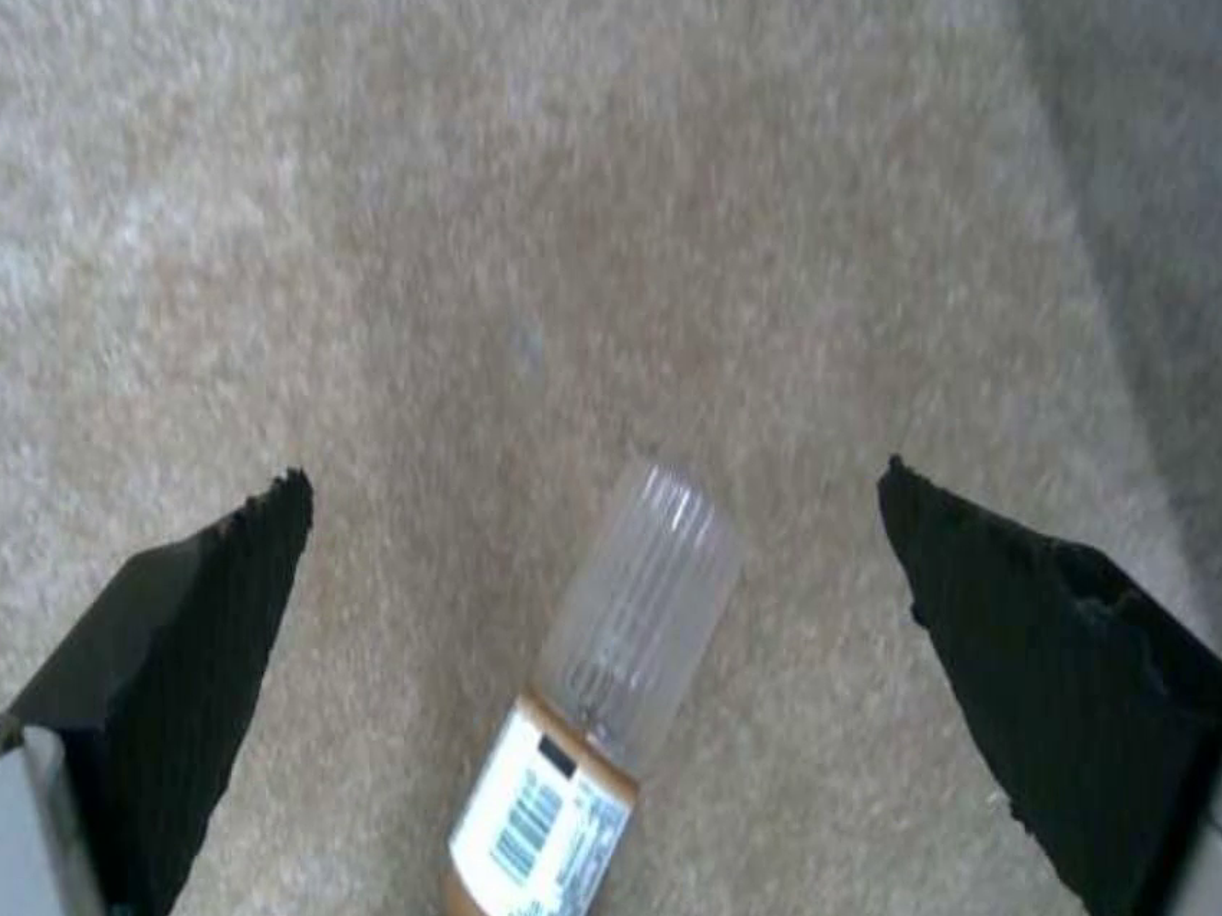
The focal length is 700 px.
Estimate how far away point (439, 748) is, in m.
0.28
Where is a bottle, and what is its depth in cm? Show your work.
Position in the image: (539, 827)
Edge pixels: (522, 693), (656, 755)
Size in pixels = sqrt((656 - 522)^2 + (755 - 693)^2) = 148 px
Physical size ≈ 5.1 cm
Depth = focal length * physical size / size in pixels = 700 * 5.1 / 148 = 24.1 cm
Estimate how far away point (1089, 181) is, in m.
0.32
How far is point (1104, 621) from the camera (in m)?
0.08
